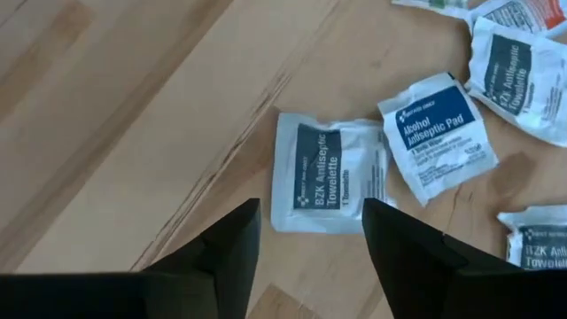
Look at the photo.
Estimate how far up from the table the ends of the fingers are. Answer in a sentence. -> To bring its tips level with the table, the hand must descend 1.6 cm.
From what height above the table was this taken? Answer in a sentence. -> The lens's height over the table is 12.6 cm.
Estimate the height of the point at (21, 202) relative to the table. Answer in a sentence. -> Measured up from the table, the point at (21, 202) is at 0.0 cm.
